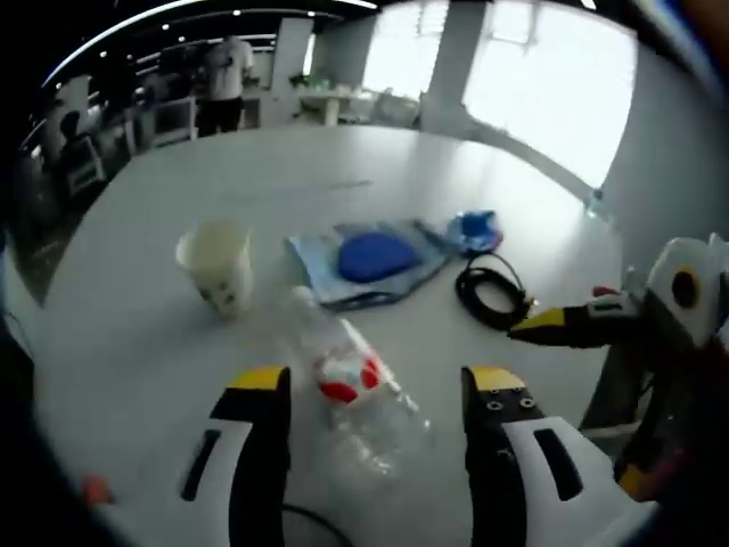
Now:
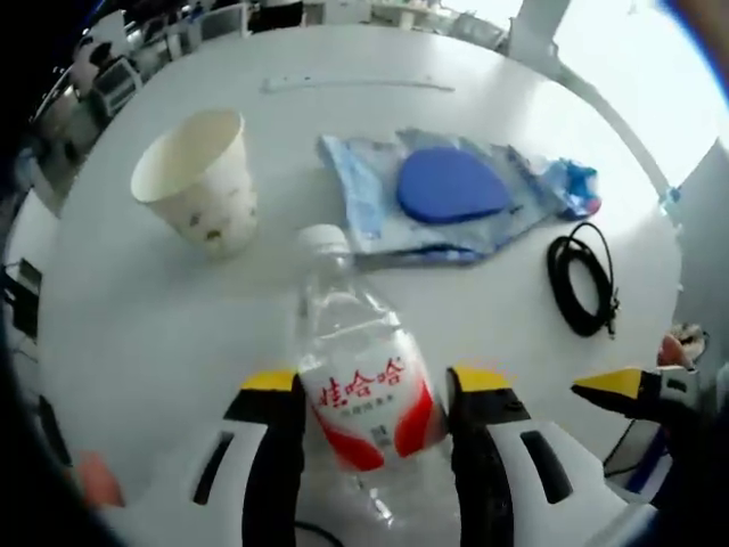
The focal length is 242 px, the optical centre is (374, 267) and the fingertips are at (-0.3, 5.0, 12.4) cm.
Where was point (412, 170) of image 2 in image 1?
[347, 251]
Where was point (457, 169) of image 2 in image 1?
[376, 244]
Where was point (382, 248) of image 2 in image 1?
[334, 299]
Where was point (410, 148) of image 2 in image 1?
[344, 237]
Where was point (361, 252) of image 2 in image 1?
[322, 302]
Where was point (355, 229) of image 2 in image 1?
[316, 289]
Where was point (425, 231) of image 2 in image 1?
[359, 287]
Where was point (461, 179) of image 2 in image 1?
[380, 250]
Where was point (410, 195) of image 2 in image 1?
[347, 266]
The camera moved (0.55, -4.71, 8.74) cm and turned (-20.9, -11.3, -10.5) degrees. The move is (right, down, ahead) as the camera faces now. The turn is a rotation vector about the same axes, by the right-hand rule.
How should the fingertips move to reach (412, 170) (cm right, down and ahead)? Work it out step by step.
Same point in image 1: (347, 251)
Lens distortion: too large to triangulate
Depth ≈ 17.9 cm
Right of the camera ≈ 3.0 cm
Down from the camera ≈ -7.7 cm
Offset = (right, down, depth) - fingertips = (3.0, -7.7, 17.9) - (-0.3, 5.0, 12.4) = (3.3, -12.7, 5.5) cm
Between the fingers? no
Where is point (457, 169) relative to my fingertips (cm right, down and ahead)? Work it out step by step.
Same point in image 1: (376, 244)
Lens distortion: too large to triangulate
Depth ≈ 18.9 cm
Right of the camera ≈ 7.2 cm
Down from the camera ≈ -8.5 cm
Offset = (right, down, depth) - fingertips = (7.2, -8.5, 18.9) - (-0.3, 5.0, 12.4) = (7.5, -13.5, 6.5) cm
Between the fingers? no
